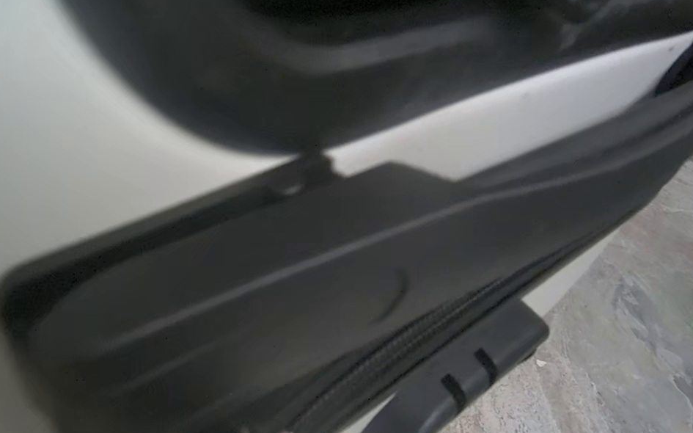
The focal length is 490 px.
how far away is pixel [494, 87] from the camera in this shot
Use centimetres. Reply in plain English. The range from the camera to pixel [494, 87] is 8.1 cm.
Find the depth of pixel [370, 153]. Use centimetres. Reply in plain English. The range from the camera to pixel [370, 153] is 7.3 cm.
between pixel [553, 132] and pixel [547, 346] which is further from camera
Reply in plain English. Between pixel [553, 132] and pixel [547, 346], the one lying at greater depth is pixel [547, 346].
Pixel [645, 59] — depth, in centimetres? Reply in plain English. The camera sees pixel [645, 59] at a depth of 10.3 cm.
From where this photo was taken, how far away is pixel [481, 199], in centimetres? Reply in plain English. The range from the camera to pixel [481, 199] is 8.2 cm.
